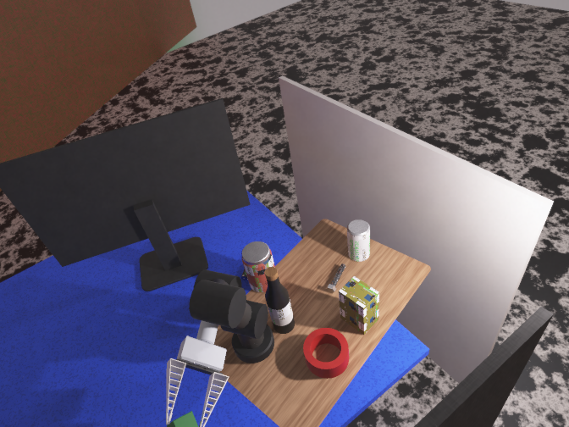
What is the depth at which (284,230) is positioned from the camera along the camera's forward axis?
139.6 centimetres

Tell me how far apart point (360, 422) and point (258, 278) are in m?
0.900

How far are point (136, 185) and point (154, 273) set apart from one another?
338 mm

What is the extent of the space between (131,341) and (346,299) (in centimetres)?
62.4

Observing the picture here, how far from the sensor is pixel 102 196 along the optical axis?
3.637 feet

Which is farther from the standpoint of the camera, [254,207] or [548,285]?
[548,285]

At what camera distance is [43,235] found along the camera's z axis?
1.123 m

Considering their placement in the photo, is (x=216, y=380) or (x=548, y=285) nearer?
(x=216, y=380)

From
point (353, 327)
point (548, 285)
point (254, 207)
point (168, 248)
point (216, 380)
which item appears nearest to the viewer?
point (216, 380)

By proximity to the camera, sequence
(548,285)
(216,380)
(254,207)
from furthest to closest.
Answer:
1. (548,285)
2. (254,207)
3. (216,380)

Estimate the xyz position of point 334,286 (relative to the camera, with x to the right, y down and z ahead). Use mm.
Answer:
(142, 210, 1173)

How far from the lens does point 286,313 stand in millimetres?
1054

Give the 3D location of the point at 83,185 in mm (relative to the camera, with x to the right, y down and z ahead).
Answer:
(-534, -75, 1070)

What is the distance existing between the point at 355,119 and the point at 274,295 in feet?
2.334

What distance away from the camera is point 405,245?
153.5 centimetres

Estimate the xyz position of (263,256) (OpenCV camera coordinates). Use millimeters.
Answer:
(-58, 119, 1135)

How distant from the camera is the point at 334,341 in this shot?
1.053m

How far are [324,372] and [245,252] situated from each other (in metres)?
0.381

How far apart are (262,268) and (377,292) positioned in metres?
0.320

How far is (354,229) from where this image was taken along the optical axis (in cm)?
118.9

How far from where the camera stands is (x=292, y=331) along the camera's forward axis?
1110 mm

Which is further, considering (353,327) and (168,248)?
(168,248)

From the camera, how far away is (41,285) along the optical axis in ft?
4.480
